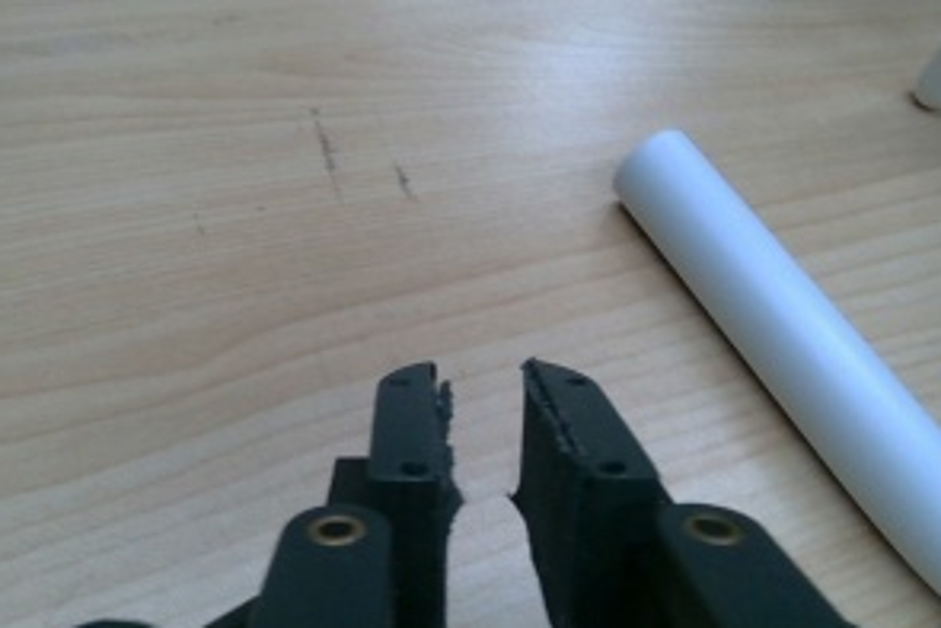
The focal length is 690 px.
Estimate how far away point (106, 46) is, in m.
0.24
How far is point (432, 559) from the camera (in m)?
0.08
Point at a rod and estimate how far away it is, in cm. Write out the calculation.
Location: (834, 384)
Endpoints: (809, 438), (890, 371)
Size in pixels = √((890 - 809)² + (438 - 371)²) = 105 px
Actual size ≈ 2.5 cm
Distance = focal length × actual size / size in pixels = 690 × 2.5 / 105 = 16.4 cm
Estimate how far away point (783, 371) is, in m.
0.17
